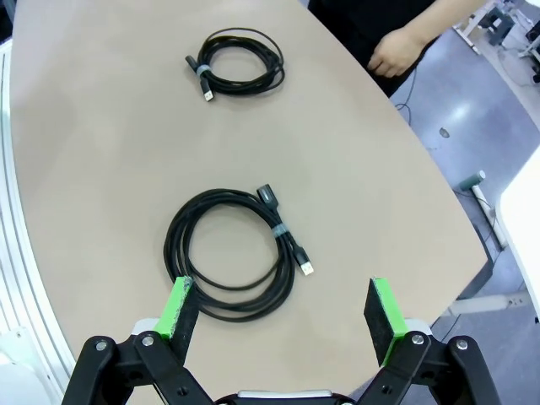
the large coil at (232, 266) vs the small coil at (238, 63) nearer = the large coil
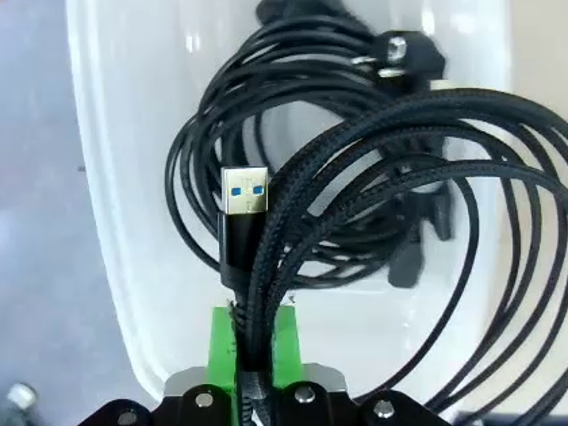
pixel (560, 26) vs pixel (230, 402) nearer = pixel (230, 402)
